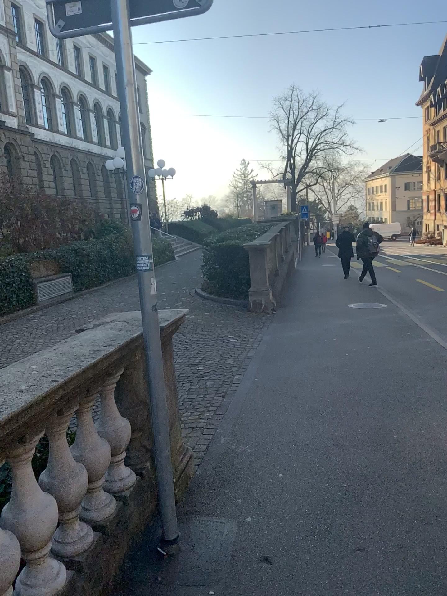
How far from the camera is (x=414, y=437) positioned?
357cm

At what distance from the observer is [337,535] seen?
8.10ft

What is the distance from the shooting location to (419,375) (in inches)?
195

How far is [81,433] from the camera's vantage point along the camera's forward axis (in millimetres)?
2205

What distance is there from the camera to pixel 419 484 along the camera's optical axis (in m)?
2.93

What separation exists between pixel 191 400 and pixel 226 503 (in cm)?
189

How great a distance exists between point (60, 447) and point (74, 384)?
277 mm

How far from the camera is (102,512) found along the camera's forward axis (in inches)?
86.6

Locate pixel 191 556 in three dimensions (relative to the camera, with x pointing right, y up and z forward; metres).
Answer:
(-0.15, -1.25, 2.34)

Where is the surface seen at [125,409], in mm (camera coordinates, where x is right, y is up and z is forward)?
(-559, -684, 2859)

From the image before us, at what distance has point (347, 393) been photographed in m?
4.51

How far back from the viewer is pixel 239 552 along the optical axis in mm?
2365

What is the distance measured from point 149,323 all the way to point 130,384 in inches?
21.8

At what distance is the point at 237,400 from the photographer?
4496mm

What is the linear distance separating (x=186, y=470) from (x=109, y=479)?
705 millimetres

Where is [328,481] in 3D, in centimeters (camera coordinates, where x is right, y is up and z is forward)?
(64, -115, 298)

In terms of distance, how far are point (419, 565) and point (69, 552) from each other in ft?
5.04
